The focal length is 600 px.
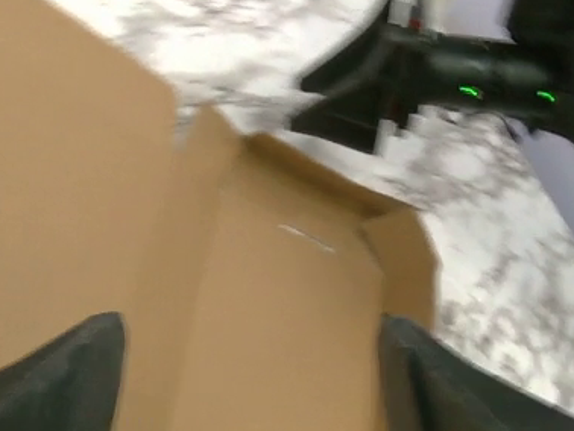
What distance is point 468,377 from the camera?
100 millimetres

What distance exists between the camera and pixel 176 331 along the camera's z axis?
430 millimetres

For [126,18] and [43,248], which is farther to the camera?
[126,18]

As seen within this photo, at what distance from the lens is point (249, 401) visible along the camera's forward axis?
17.22 inches

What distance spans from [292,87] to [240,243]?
0.202m

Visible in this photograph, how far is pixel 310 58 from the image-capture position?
0.656 metres

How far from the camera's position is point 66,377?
0.344 feet

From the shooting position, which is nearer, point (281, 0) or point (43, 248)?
point (43, 248)

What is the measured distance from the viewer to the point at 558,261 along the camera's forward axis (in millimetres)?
772

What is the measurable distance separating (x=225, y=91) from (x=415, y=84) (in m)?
0.187

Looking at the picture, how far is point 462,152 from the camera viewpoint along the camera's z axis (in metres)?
0.750

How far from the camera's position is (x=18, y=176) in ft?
1.228

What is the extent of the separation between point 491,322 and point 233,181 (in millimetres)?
328

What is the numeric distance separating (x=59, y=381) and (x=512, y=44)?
450 mm

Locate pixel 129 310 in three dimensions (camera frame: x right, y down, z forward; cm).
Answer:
(-11.0, 6.7, 41.1)

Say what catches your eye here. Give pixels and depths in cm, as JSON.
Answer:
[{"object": "sheet", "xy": [14, 263], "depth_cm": 35.2}]

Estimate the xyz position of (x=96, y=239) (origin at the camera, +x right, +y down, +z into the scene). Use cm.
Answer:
(-12.7, 1.6, 39.5)

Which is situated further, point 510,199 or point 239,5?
point 510,199
